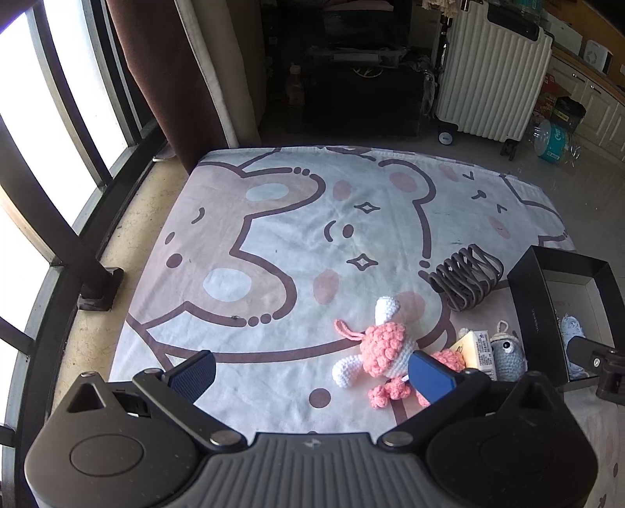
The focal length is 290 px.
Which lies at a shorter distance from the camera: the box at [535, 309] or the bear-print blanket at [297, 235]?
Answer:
the box
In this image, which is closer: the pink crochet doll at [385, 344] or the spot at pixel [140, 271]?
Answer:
the pink crochet doll at [385, 344]
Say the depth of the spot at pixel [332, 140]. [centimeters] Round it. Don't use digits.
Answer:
seventy-nine centimetres
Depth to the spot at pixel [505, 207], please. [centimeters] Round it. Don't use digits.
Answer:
forty-three centimetres
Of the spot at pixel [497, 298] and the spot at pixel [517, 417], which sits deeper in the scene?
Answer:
the spot at pixel [497, 298]
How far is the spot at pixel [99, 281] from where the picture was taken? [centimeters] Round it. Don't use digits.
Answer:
thirty-nine centimetres
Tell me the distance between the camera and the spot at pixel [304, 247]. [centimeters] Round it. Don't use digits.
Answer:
thirty-eight centimetres
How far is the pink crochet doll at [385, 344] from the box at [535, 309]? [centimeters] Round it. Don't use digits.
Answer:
twenty-one centimetres
